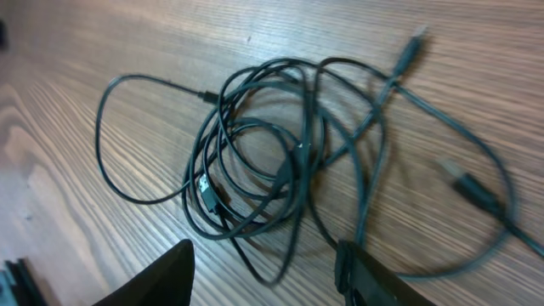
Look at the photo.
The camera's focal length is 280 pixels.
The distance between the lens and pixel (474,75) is 145mm.
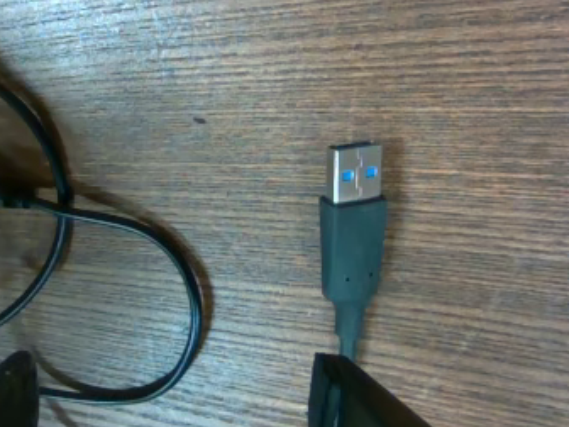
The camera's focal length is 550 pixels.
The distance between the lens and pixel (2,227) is 174mm.
